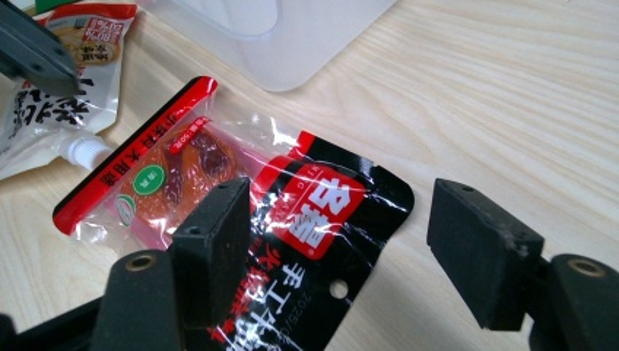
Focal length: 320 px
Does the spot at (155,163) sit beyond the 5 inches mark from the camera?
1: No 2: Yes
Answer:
2
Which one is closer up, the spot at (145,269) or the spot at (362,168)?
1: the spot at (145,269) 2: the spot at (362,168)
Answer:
1
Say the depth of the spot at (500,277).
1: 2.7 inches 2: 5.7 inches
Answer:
1
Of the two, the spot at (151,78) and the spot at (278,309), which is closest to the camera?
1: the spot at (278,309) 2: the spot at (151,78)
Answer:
1
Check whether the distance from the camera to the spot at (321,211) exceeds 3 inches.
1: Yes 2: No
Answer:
1
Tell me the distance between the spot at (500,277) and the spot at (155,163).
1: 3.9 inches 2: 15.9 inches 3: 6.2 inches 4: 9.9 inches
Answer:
3
